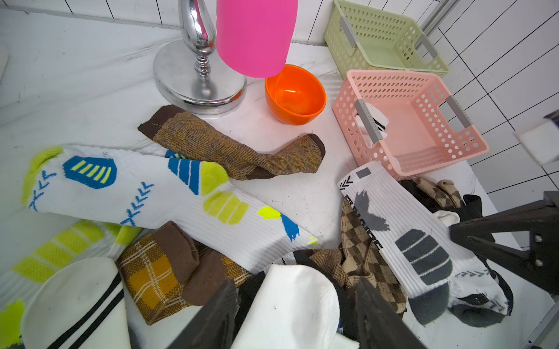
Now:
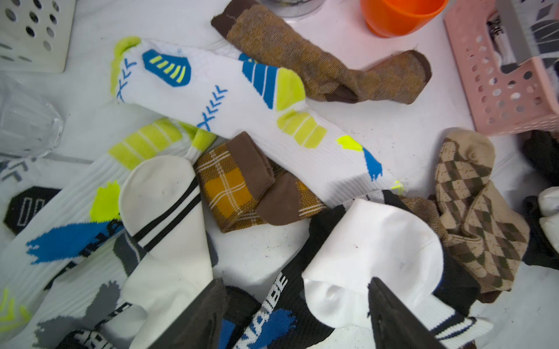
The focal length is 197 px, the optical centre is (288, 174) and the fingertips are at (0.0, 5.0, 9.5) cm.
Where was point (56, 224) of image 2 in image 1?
out of view
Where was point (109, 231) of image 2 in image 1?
out of view
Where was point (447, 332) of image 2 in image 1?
out of view
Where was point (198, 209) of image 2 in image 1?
[121, 307]
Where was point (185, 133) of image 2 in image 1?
[108, 230]
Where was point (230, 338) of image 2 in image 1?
out of view
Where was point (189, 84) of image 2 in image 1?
[114, 184]
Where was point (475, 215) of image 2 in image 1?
[372, 254]
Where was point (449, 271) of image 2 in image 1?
[345, 311]
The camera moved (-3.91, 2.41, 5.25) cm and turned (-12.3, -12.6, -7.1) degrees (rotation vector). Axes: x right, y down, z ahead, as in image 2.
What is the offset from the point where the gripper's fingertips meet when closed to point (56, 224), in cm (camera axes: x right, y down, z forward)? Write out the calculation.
Match in image 1: out of view, so can't triangulate
Estimated depth ≈ 14.5 cm
Right of the camera ≈ -17.2 cm
Down from the camera ≈ 3.4 cm
Offset = (right, down, depth) − fingertips = (-17.2, 3.4, 14.5) − (0.0, 5.0, 9.5) = (-17.2, -1.6, 5.0) cm
Between the fingers? no
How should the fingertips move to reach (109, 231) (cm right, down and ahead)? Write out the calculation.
Match in image 1: out of view, so can't triangulate
Estimated depth ≈ 16.0 cm
Right of the camera ≈ -14.7 cm
Down from the camera ≈ 4.3 cm
Offset = (right, down, depth) − fingertips = (-14.7, 4.3, 16.0) − (0.0, 5.0, 9.5) = (-14.7, -0.7, 6.5) cm
Between the fingers? no
